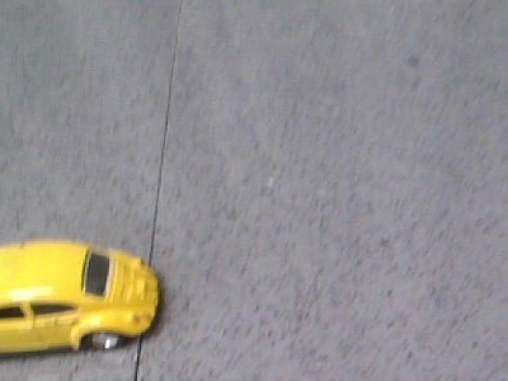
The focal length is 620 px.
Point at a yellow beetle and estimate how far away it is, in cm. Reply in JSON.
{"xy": [41, 295], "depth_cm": 26.8}
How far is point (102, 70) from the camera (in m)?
0.441
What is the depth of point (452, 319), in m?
0.298
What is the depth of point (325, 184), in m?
0.360
